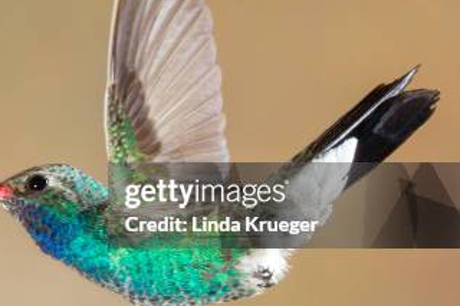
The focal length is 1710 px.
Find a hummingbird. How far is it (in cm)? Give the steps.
Location: (177, 131)
Edges: (52, 256), (414, 71)
Size in the image = sqrt((414 - 52)**2 + (256 - 71)**2) = 407 px
Real size ~ 5.6 cm
Depth = focal length * real size / size in the image = 1710 * 5.6 / 407 = 23.5 cm
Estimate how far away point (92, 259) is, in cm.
23.5
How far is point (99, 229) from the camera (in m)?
0.235
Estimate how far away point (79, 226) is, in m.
0.234
